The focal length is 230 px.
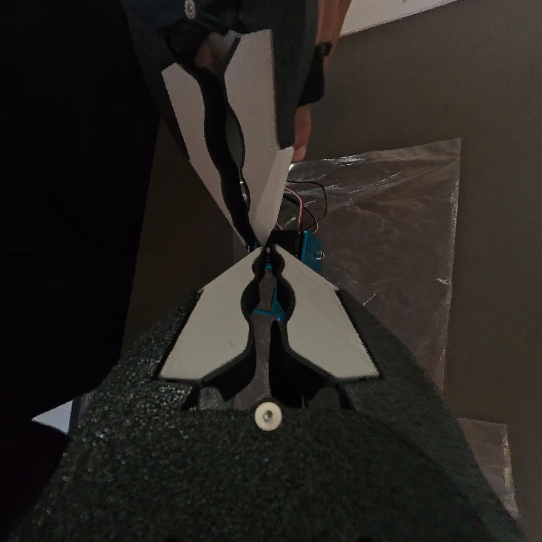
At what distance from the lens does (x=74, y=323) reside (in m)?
0.23

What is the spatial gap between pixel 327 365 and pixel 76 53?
29.9cm

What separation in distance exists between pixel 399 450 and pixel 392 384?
1.8cm

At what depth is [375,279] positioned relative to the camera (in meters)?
0.18

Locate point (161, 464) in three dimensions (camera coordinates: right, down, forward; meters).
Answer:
(-0.021, 0.038, 0.044)

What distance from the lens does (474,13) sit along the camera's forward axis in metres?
0.15

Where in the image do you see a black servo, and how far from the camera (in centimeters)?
(284,236), 15.0 centimeters

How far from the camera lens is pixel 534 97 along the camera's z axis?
143 mm

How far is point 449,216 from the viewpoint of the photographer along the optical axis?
0.16m

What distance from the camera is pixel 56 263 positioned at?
0.21 meters

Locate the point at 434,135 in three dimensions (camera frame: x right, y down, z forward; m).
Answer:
(0.117, -0.097, 0.163)

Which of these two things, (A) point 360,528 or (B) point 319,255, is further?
(B) point 319,255

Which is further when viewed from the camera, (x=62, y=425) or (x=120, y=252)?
(x=62, y=425)

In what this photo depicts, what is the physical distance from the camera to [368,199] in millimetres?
180

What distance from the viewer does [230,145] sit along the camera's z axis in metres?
0.14

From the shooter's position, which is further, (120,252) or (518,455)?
(120,252)

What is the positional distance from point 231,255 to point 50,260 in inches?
6.31

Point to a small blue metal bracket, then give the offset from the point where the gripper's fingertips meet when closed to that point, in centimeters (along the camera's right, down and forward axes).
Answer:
[311, 246], offset (2.9, -0.2, 0.8)

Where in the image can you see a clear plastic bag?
[381,220]

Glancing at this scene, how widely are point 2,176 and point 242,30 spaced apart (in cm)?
20.2
